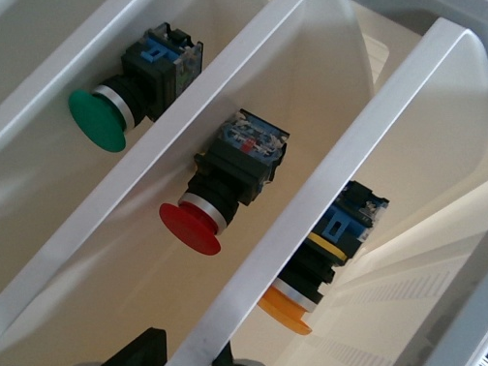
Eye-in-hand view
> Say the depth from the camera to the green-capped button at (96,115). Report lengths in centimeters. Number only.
19.9
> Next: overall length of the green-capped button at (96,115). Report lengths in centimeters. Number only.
3.8
